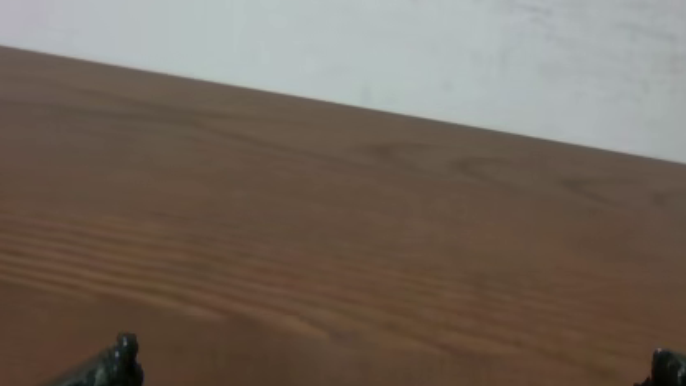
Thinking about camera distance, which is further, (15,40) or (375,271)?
(15,40)

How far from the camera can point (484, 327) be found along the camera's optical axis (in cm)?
34.2

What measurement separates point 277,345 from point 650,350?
24.4 cm

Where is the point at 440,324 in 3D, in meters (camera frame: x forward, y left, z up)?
(0.342, -0.064, -0.085)

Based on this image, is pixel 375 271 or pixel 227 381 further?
pixel 375 271

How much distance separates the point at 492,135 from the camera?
1.989ft

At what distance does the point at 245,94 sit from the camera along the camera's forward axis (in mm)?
617

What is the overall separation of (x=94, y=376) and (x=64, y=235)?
13.05 inches

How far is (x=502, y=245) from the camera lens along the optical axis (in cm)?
42.2

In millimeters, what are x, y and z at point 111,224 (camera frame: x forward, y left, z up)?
(399, 161, -22)

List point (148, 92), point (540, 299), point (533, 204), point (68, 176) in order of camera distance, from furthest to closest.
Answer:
1. point (148, 92)
2. point (533, 204)
3. point (68, 176)
4. point (540, 299)

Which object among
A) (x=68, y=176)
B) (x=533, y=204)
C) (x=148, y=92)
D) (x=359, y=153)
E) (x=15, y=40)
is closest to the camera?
(x=68, y=176)

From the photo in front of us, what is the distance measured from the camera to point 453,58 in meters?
0.58

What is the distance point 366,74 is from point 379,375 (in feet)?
1.25

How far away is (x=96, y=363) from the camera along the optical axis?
89 millimetres

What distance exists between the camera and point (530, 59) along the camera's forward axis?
0.57 metres

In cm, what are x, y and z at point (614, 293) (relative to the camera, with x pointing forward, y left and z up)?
(38.4, -20.6, -7.7)

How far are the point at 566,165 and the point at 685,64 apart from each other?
17.5cm

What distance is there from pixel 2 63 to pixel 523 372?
2.013 feet

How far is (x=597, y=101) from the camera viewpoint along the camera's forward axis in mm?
579

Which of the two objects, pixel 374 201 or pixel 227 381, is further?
pixel 374 201

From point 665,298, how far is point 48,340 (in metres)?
0.41

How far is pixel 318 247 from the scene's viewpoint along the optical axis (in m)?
0.40
